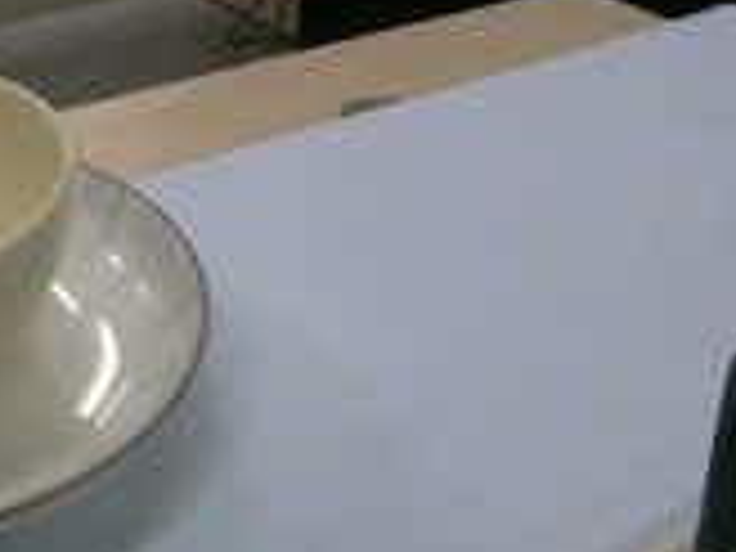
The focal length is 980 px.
Tell me how far into the scene pixel (361, 284) sits, measured from the camera. Use inches. Leave out the unit.
Answer:
13.6
Can you tell how far pixel (415, 60) is from the camera? Use inches. Leave out the unit.
Answer:
22.0
ok so pixel (235, 428) and pixel (307, 123), which one is further away from the camera in this shot
Answer:
pixel (307, 123)
Tell me the distance between the camera and pixel (24, 424). Use inches. Leave out the unit.
Answer:
10.2
